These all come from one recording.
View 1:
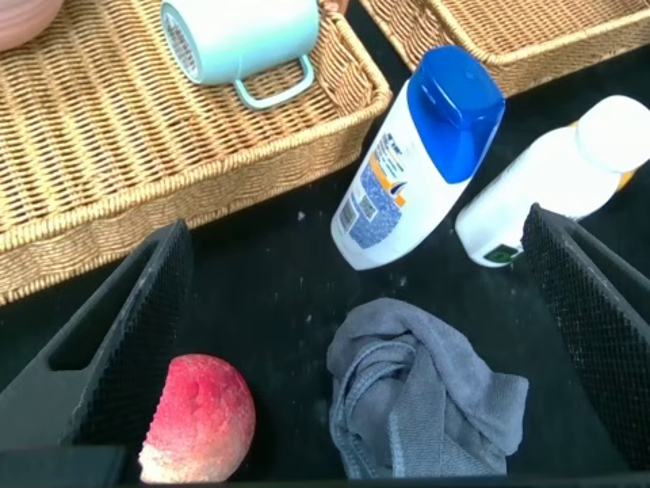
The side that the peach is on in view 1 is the left.
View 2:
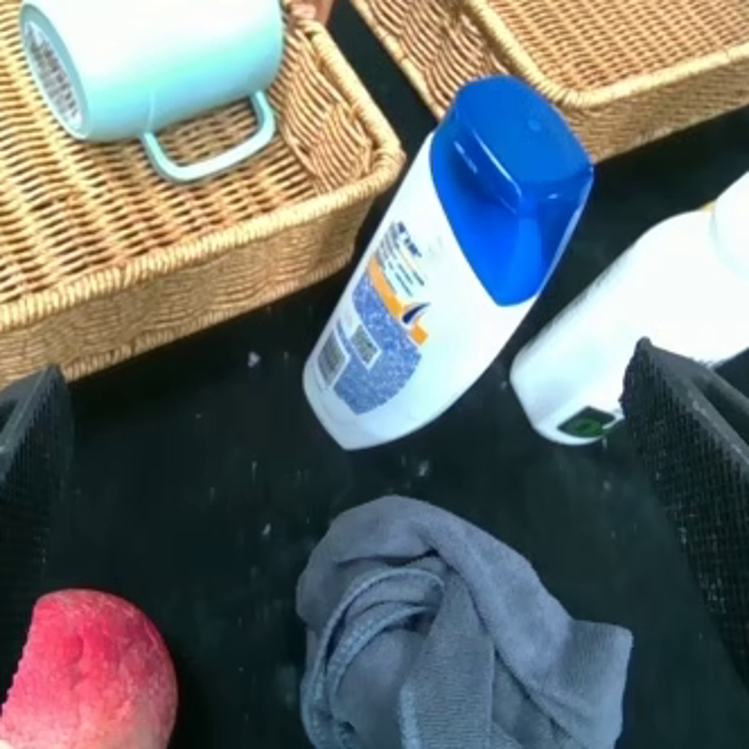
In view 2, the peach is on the left.
